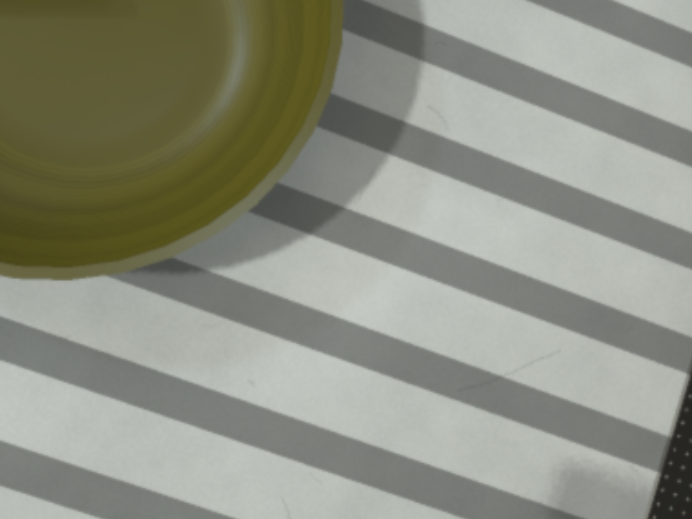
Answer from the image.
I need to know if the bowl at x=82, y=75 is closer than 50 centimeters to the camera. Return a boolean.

True

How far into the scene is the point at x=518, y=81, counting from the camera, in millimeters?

245 millimeters

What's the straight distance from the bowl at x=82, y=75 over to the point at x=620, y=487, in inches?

7.3 inches

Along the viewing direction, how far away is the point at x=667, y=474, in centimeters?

109.6 centimeters

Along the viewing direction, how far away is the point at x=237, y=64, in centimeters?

23.7 centimeters

